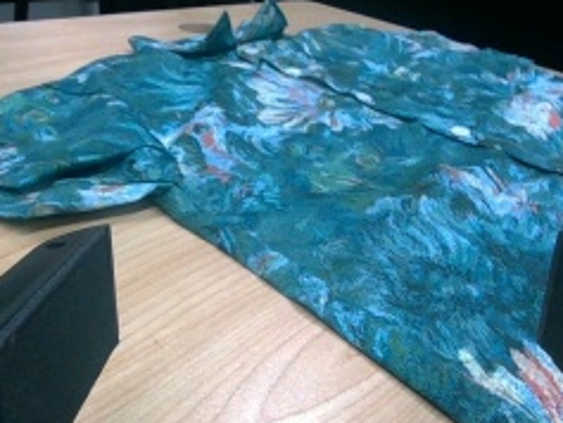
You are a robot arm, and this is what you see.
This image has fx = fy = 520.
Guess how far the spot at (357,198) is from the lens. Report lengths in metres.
Approx. 0.253 m.

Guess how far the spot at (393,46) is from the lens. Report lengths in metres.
Approx. 0.528 m.

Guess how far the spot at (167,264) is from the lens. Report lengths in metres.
Approx. 0.205 m.

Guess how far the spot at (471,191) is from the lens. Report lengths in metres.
Approx. 0.279 m.

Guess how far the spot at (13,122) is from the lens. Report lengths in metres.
Approx. 0.294 m.

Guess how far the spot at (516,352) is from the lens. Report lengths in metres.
Approx. 0.184 m.

